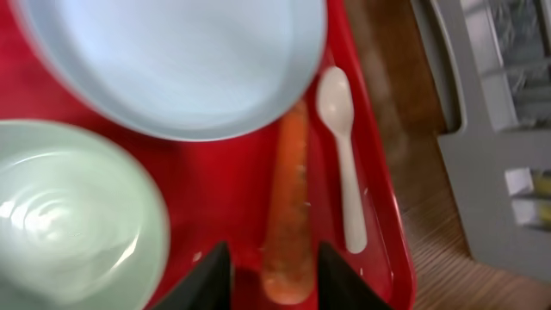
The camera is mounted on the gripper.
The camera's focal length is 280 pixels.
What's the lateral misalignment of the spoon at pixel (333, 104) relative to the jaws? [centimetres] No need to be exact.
5 centimetres right
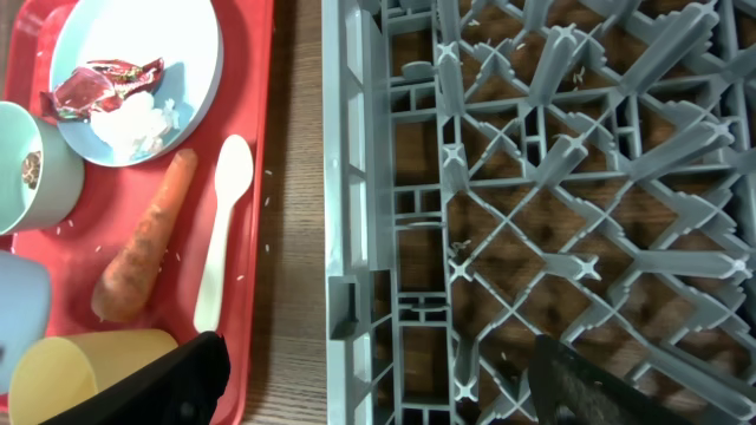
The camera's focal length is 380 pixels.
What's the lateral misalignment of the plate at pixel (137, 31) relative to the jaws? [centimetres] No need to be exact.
22 centimetres left
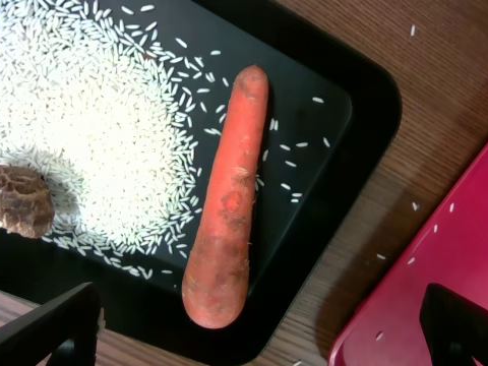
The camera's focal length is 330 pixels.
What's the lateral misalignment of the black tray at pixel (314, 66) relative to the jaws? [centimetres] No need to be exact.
3 centimetres right
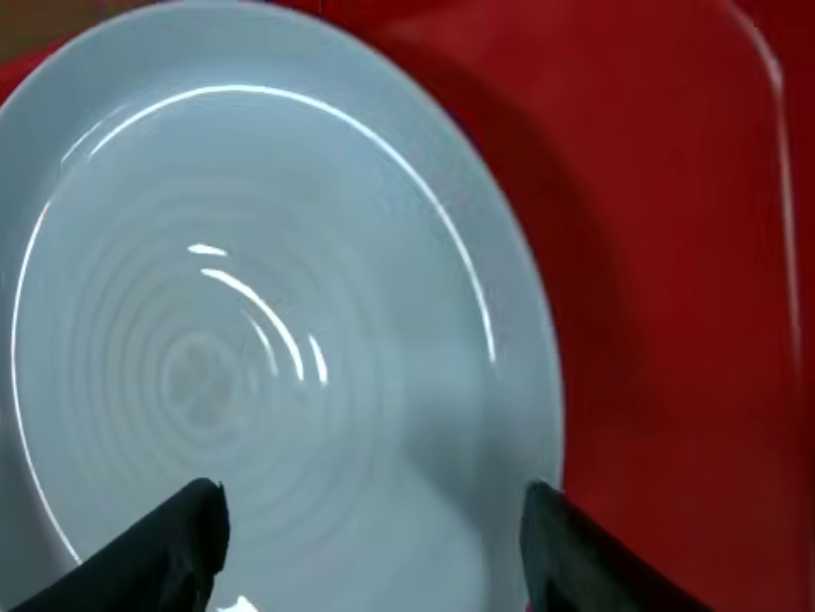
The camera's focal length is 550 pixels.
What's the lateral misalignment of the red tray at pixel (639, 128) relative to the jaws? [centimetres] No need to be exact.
5 centimetres right
